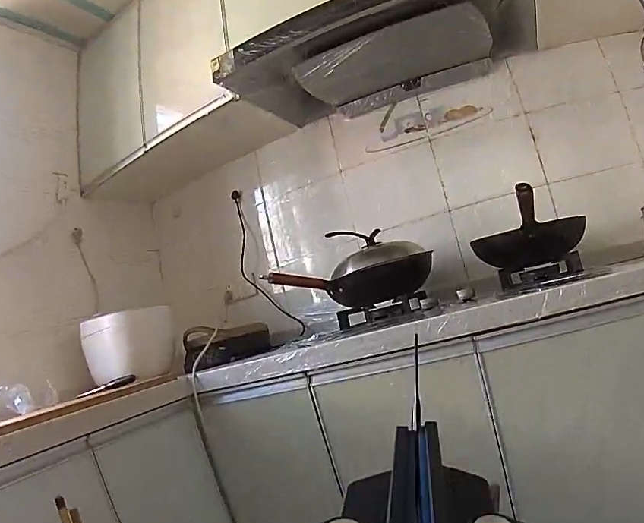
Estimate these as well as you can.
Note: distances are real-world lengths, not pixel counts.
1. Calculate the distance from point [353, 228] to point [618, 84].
approx 1.04 meters
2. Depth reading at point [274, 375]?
Looks like 1.10 meters.
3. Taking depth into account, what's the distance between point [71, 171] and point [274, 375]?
Estimated: 1.26 meters.
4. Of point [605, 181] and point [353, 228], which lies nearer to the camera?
It's point [605, 181].
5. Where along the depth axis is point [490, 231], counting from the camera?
It's roughly 1.42 meters from the lens.
